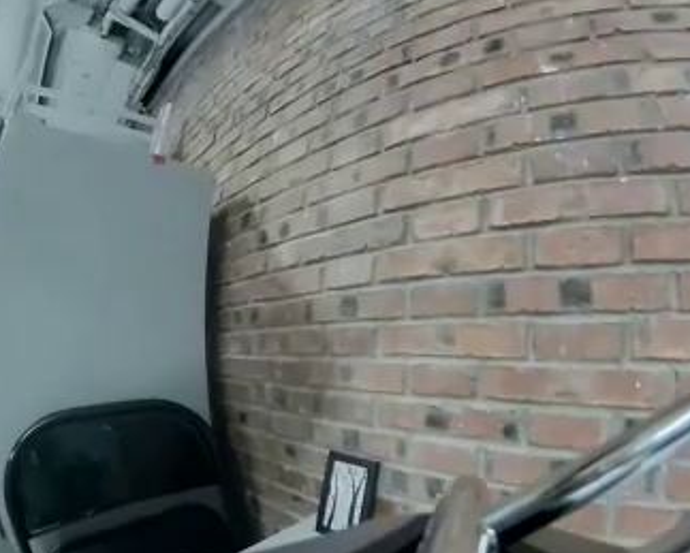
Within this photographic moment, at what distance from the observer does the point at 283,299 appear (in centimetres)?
68.9

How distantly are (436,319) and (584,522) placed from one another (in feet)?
1.14

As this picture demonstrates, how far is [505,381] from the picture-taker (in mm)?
360

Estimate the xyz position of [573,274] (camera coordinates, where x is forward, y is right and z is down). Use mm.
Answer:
(328, 269, -15)

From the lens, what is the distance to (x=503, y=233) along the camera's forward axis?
15.73 inches

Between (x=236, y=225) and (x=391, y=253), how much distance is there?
50.6cm

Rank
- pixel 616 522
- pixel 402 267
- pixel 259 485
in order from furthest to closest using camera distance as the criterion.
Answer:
pixel 259 485, pixel 402 267, pixel 616 522

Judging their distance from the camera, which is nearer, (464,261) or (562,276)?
(562,276)

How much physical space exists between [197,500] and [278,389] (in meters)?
0.30

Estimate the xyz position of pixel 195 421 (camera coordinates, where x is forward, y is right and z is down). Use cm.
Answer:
(63.4, -32.5, 28.2)

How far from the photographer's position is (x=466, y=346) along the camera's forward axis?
40.5 cm

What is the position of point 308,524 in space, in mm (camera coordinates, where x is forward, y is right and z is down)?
(502, -95, 447)

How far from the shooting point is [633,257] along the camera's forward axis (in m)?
0.28

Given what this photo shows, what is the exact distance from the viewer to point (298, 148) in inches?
28.98

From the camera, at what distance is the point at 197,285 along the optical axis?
0.77 meters

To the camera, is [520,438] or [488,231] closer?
[520,438]

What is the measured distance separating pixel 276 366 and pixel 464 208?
1.593 ft

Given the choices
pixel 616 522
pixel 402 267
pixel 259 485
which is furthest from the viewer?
pixel 259 485

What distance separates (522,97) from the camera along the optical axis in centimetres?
41.2

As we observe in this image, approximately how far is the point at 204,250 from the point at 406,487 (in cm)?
67.9

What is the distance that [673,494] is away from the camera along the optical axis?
7.25 inches

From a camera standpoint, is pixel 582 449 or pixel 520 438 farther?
pixel 520 438

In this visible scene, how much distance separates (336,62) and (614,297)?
732 millimetres
